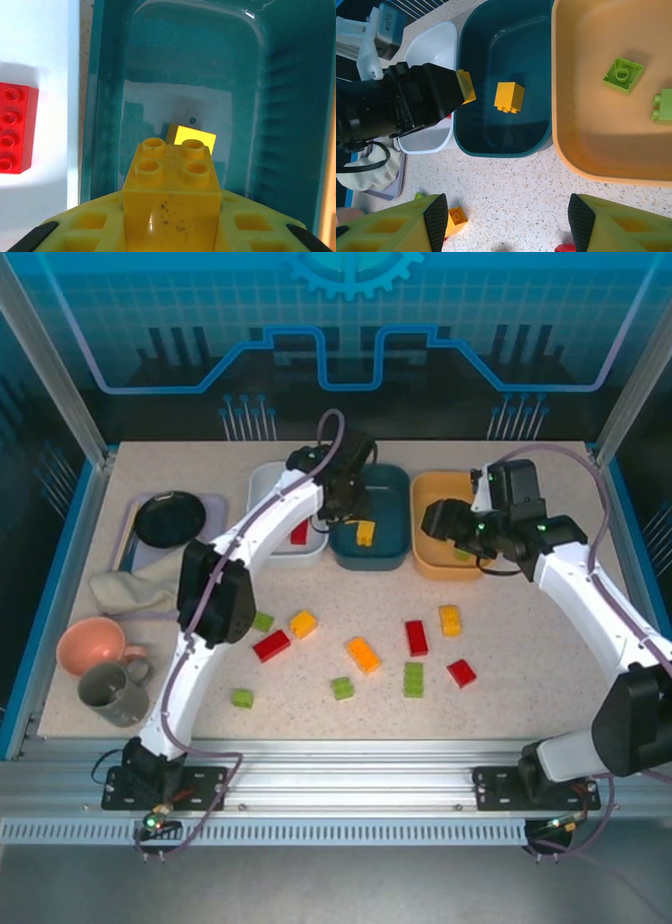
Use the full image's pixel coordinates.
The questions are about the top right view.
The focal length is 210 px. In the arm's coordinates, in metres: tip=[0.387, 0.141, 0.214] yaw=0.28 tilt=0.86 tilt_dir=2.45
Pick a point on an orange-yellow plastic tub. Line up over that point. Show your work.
Orange-yellow plastic tub: pixel (588, 157)
Going straight down, the gripper lands at: (594, 184)
Offset right in the image ≈ -0.003 m
Offset up in the image ≈ 0.033 m
Image right, in the arm's axes = (cos(yaw), sin(yaw)) = (cos(0.28), sin(0.28)) = (0.961, 0.276)
Image up, in the arm's axes = (-sin(yaw), cos(yaw)) = (-0.276, 0.961)
Move = offset right * image right + offset up * image up = -0.003 * (0.961, 0.276) + 0.033 * (-0.276, 0.961) = (-0.012, 0.031) m
New position = tip + move = (0.387, 0.141) + (-0.012, 0.031) = (0.375, 0.172) m
Distance to move = sqrt((-0.012)^2 + 0.031^2) = 0.033 m
Lined up to begin with (within 0.02 m)? 0.033 >= 0.02, so no
